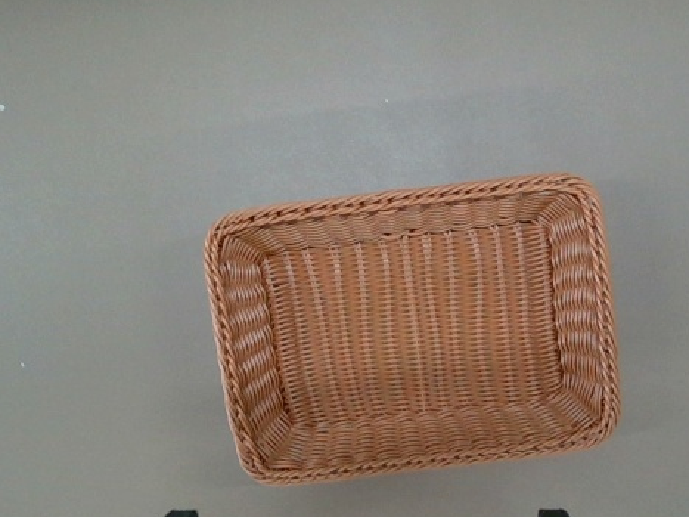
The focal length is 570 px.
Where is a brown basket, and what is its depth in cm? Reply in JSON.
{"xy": [409, 328], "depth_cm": 54.6}
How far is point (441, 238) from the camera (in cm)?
53.5
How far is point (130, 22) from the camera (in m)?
0.52
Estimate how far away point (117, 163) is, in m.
0.54
